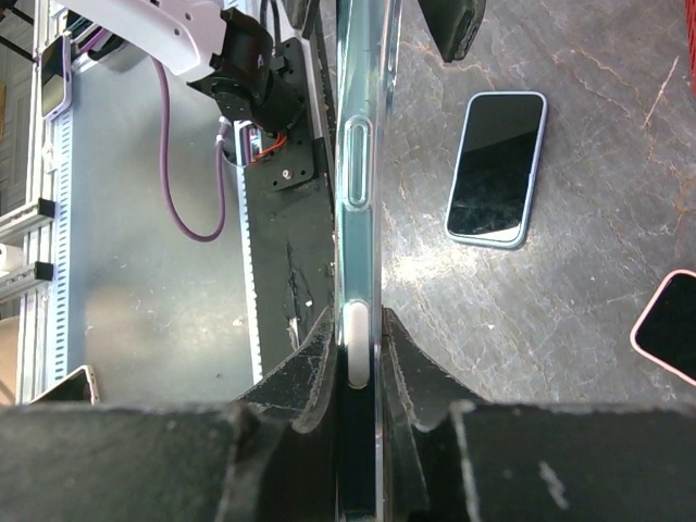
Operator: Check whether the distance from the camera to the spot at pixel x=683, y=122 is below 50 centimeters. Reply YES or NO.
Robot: YES
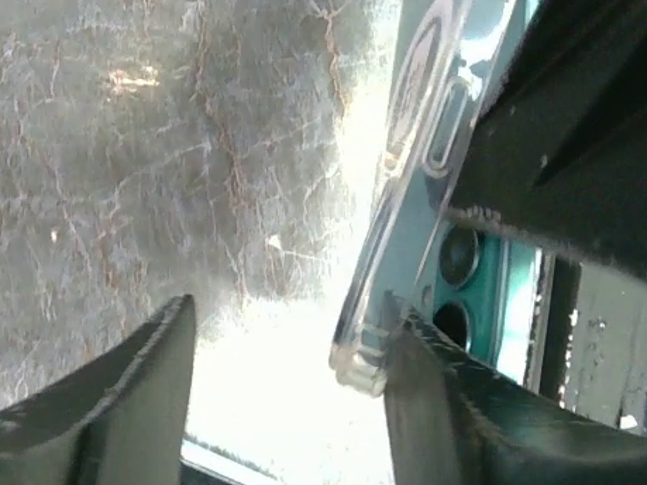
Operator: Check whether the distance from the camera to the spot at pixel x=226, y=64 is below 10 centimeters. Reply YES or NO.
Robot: NO
